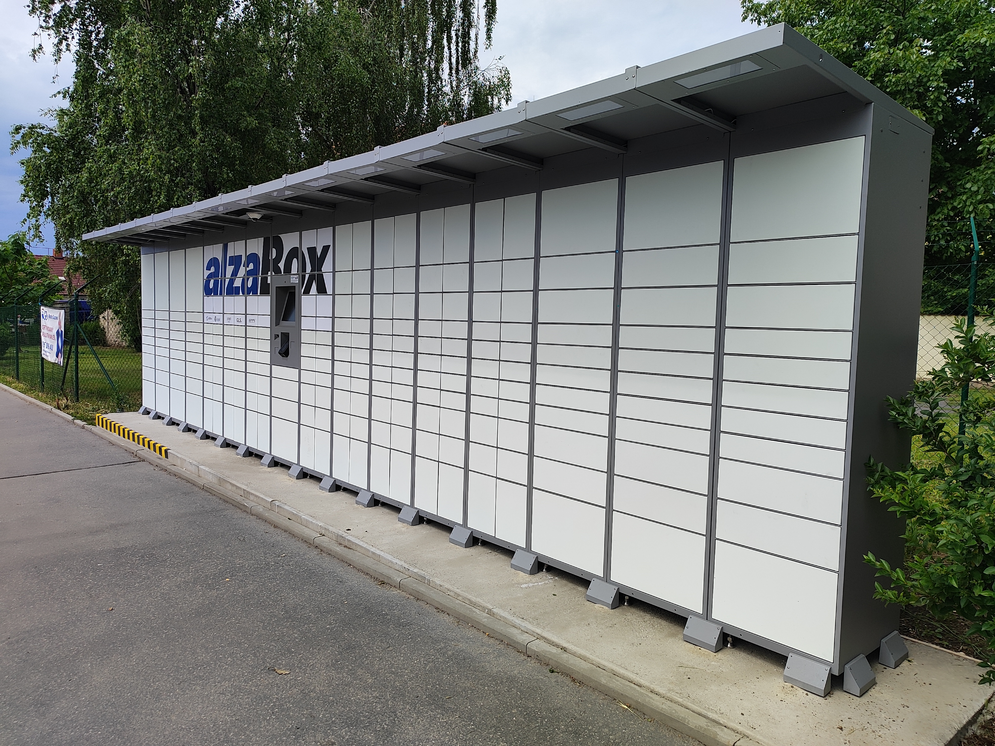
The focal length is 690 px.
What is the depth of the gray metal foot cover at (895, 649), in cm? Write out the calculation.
Edges: (895, 630), (895, 668)
Physical size ≈ 16.5 cm
Size in the image = 668 - 630 = 38 px
Distance from the camera = focal length * physical size / size in the image = 690 * 16.5 / 38 = 299.6 cm
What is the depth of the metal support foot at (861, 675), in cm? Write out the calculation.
Edges: (860, 653), (860, 696)
Physical size ≈ 17.0 cm
Size in the image = 696 - 653 = 43 px
Distance from the camera = focal length * physical size / size in the image = 690 * 17.0 / 43 = 272.8 cm
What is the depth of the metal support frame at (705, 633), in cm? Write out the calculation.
Edges: (684, 626), (723, 641)
Physical size ≈ 18.4 cm
Size in the image = sqrt((723 - 684)^2 + (641 - 626)^2) = 42 px
Distance from the camera = focal length * physical size / size in the image = 690 * 18.4 / 42 = 302.3 cm
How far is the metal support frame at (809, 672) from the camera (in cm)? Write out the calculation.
Edges: (784, 668), (830, 686)
Physical size ≈ 19.8 cm
Size in the image = sqrt((830 - 784)^2 + (686 - 668)^2) = 49 px
Distance from the camera = focal length * physical size / size in the image = 690 * 19.8 / 49 = 278.8 cm
